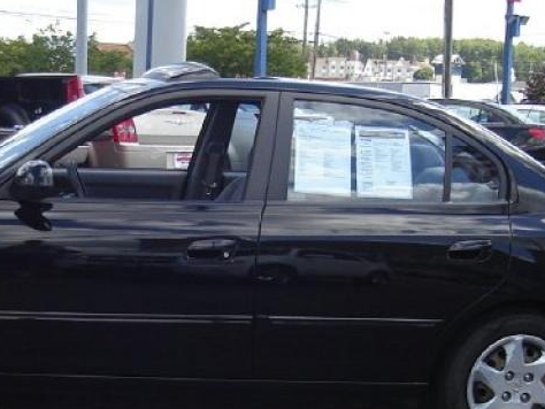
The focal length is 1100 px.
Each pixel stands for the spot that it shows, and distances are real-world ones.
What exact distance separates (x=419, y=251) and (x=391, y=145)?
0.51 m

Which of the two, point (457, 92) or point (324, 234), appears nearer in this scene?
point (324, 234)

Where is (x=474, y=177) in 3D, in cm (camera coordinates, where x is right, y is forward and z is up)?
(89, 499, 12)

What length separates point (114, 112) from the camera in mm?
4731

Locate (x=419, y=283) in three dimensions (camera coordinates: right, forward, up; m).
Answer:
(0.62, 4.76, -0.34)

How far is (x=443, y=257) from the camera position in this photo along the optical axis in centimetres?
478

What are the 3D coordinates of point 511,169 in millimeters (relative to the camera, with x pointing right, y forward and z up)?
(1049, 5027, 152)

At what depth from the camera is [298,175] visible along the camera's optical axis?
15.8ft

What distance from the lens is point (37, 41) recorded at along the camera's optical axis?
64879mm

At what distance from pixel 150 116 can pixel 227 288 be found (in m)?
0.94

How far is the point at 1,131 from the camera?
11820 millimetres

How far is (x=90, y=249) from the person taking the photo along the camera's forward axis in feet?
14.8

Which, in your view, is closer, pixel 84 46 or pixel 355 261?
pixel 355 261

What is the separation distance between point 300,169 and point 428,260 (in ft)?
2.19

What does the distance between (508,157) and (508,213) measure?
263mm

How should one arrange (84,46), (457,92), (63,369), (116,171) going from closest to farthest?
(63,369)
(116,171)
(84,46)
(457,92)

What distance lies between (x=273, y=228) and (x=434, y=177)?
79cm

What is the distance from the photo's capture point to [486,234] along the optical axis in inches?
192

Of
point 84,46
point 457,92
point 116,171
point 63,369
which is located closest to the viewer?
point 63,369

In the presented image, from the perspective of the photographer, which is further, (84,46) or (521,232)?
(84,46)

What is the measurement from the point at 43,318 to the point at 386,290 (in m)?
1.46

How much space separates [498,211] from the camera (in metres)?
4.95

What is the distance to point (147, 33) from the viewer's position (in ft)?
67.8
